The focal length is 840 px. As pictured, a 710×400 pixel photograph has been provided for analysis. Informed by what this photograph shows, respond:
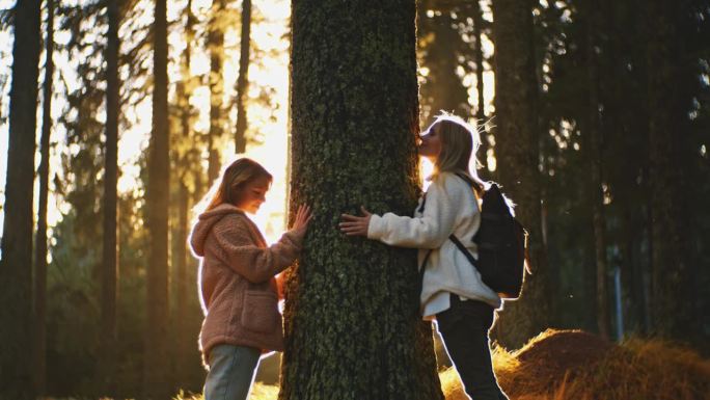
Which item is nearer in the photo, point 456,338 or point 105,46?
point 456,338

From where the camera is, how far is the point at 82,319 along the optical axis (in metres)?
22.2

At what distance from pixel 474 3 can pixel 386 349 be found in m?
8.05

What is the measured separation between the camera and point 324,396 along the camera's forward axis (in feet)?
14.9

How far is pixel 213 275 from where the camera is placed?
16.0ft

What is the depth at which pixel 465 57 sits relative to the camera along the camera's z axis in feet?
65.9

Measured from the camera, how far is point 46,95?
1617 cm

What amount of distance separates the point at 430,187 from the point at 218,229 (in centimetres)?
126

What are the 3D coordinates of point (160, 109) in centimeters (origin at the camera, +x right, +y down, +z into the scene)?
(-350, -162, 1504)

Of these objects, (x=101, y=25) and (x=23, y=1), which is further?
(x=101, y=25)

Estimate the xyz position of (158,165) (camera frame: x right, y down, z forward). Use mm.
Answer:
(-3495, -609, 14859)

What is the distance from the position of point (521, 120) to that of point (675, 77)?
5.22 meters

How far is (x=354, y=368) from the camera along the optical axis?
453cm

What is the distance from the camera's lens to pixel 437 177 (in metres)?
4.83

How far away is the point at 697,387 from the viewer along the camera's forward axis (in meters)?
7.08

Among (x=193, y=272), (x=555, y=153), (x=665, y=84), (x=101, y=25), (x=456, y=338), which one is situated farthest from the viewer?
(x=193, y=272)

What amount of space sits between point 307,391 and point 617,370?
3.28 m

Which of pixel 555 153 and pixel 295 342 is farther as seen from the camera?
pixel 555 153

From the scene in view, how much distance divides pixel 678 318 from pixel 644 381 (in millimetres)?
6689

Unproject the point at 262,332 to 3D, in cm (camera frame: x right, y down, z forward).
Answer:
(-53, 75, 474)

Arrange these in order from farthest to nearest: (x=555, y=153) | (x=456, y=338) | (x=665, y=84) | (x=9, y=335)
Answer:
(x=555, y=153)
(x=665, y=84)
(x=9, y=335)
(x=456, y=338)

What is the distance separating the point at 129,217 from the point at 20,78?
7932 mm

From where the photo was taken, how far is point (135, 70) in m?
15.9
